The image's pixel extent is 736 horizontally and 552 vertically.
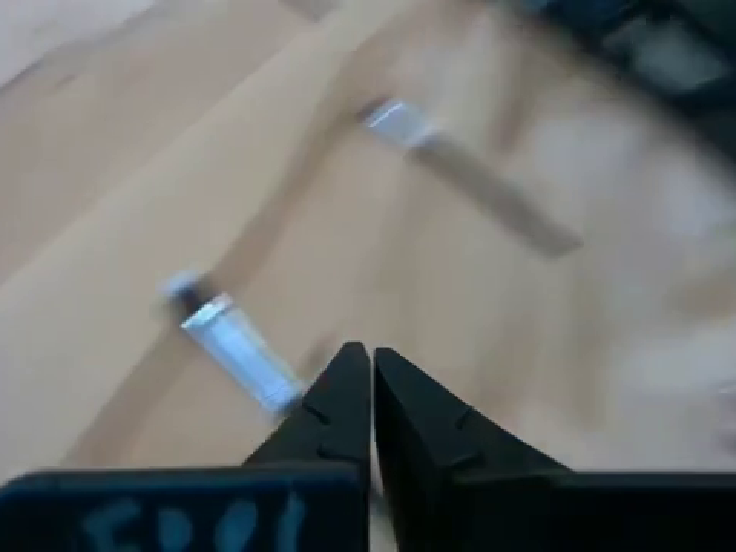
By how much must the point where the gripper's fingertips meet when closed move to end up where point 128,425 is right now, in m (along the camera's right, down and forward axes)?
(-0.067, 0.021, 0.020)

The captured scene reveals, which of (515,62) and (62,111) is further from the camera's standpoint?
(515,62)

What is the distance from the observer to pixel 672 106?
530mm

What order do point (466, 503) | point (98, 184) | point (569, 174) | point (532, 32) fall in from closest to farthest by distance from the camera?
point (466, 503) < point (98, 184) < point (569, 174) < point (532, 32)

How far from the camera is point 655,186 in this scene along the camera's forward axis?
16.29 inches

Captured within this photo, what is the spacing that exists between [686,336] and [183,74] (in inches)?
12.33

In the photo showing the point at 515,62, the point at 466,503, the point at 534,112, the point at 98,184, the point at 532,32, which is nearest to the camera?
the point at 466,503

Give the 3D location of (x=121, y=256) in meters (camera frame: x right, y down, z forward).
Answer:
(-0.080, -0.006, 0.155)

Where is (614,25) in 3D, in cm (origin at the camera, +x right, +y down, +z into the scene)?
(24.2, -24.7, 50.8)

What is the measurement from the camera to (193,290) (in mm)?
162

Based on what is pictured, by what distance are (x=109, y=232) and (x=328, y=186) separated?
97 mm

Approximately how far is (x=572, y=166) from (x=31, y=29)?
32.6 cm

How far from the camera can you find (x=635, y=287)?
0.311 meters

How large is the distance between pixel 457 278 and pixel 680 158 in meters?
0.368

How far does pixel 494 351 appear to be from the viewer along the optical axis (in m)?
0.218

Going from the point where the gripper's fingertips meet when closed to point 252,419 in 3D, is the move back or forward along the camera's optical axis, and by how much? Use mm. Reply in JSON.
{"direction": "forward", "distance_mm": 39}

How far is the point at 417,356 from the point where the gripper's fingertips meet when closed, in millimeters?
88

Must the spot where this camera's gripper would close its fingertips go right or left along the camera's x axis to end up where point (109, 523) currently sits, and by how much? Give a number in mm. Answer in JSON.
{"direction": "left", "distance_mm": 21}

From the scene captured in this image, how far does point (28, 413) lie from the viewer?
12.0 cm

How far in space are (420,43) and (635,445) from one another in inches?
10.84

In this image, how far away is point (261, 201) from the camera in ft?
0.649

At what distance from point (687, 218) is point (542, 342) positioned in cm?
25.7

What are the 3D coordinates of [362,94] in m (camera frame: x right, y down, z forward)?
(-0.004, -0.100, 0.275)

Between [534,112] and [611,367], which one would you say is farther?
[534,112]

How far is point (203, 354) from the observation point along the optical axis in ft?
0.498

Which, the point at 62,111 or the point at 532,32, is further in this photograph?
the point at 532,32

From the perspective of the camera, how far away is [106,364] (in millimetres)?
135
